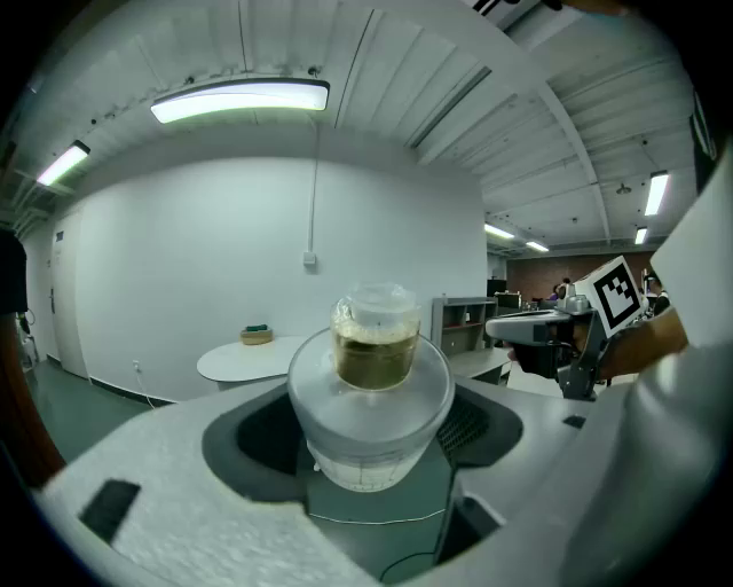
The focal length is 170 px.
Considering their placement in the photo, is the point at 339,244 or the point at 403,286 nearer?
the point at 339,244

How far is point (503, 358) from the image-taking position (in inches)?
56.26

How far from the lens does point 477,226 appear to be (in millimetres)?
1768

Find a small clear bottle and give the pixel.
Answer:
(372, 373)

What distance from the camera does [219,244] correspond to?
1.021m

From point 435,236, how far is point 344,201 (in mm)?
918

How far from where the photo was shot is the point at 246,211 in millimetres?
1072

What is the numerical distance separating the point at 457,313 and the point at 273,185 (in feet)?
6.537

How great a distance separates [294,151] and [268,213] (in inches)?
23.72

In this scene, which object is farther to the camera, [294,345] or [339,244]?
[339,244]

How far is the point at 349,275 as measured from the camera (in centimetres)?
133.6

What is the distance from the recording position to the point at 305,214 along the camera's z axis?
1211 mm

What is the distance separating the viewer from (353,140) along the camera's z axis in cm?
129.0

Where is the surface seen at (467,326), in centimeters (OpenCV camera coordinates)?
(103.3, 34.9, 161.6)

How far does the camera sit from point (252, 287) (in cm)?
111.8

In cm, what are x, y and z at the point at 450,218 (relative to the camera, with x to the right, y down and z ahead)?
(87.5, -77.7, 163.3)

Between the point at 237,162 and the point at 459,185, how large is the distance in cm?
224.1

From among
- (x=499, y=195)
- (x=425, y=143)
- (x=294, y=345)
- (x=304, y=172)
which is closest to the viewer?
(x=294, y=345)
